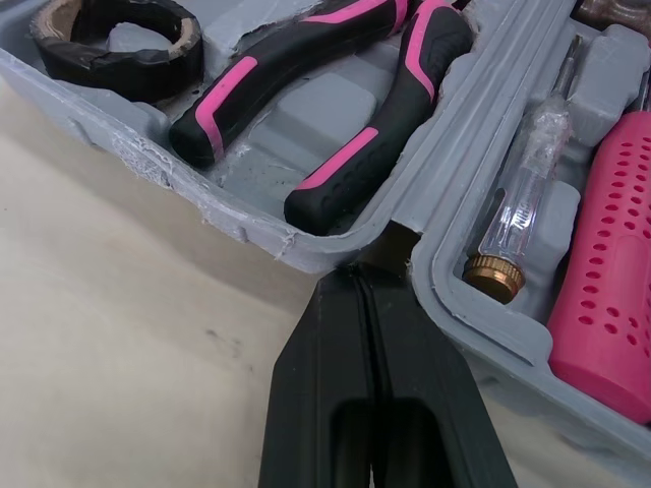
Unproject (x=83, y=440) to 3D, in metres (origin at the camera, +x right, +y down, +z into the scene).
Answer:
(-0.048, 0.038, 0.077)

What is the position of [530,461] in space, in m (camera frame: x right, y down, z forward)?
(0.046, 0.049, 0.089)

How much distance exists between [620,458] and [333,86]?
0.359 ft

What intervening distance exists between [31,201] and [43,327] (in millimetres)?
35

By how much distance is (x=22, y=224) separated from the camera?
0.322 feet

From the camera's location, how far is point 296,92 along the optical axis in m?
0.112

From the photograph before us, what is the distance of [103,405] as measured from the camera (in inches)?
3.20

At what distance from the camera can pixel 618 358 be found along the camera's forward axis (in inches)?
2.99

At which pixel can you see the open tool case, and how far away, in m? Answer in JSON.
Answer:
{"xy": [153, 163], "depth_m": 0.085}

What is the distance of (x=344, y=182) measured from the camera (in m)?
0.093

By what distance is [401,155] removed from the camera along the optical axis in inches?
3.91

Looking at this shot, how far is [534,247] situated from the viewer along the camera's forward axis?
0.097m

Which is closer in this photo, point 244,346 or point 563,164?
point 244,346

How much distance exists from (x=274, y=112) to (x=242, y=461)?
8.5 centimetres

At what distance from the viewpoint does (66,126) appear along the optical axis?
95mm

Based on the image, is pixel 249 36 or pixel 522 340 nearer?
pixel 522 340

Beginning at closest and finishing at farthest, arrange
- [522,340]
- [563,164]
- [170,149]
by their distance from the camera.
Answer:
[522,340], [170,149], [563,164]

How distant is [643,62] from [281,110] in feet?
0.405
